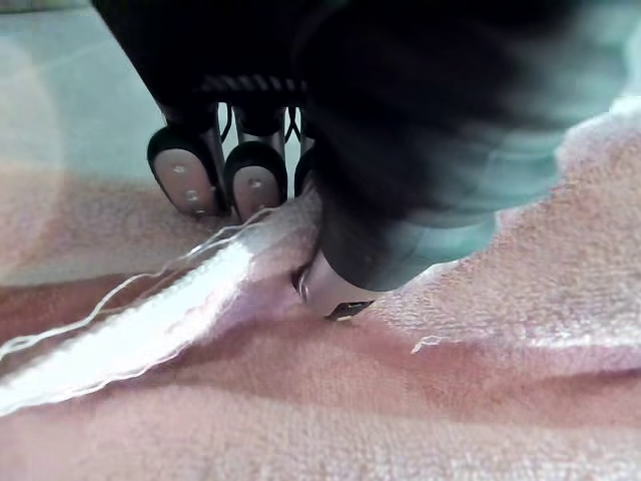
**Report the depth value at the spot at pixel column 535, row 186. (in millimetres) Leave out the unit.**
68

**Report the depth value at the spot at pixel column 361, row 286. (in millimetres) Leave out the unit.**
78

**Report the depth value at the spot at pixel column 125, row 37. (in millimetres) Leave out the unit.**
74

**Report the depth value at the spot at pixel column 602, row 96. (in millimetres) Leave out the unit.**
50

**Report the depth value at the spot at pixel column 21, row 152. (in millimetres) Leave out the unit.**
163

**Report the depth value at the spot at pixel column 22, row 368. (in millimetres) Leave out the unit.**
102

